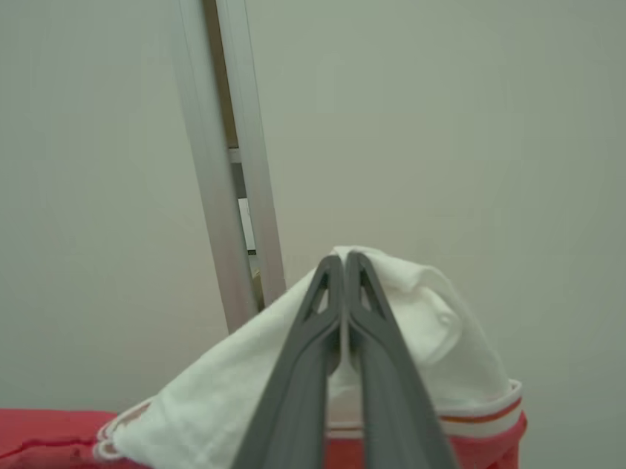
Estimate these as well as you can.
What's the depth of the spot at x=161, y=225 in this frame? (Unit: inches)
~17.5 in.
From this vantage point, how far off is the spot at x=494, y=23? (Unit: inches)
~13.3 in.
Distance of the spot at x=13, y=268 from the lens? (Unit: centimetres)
~49.4 cm.
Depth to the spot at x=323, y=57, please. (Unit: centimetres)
~37.3 cm.
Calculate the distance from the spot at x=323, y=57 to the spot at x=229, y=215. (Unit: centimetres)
~20.2 cm.
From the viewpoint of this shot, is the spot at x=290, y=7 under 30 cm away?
No.
